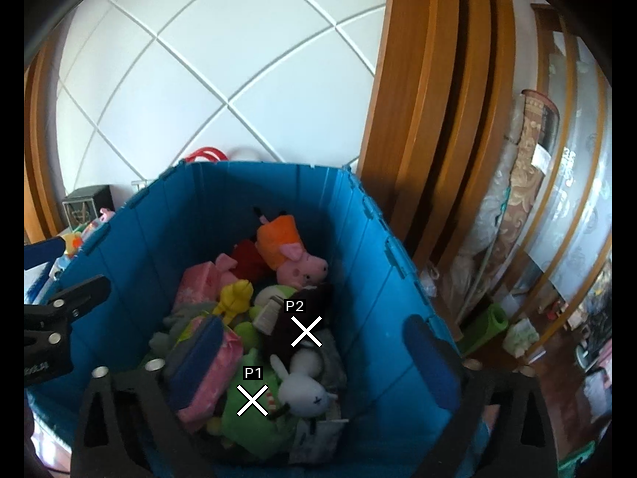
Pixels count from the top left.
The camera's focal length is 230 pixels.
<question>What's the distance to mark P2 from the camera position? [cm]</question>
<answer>34.4 centimetres</answer>
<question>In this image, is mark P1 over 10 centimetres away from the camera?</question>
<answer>Yes</answer>
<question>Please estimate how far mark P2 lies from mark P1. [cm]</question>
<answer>14.5 centimetres</answer>
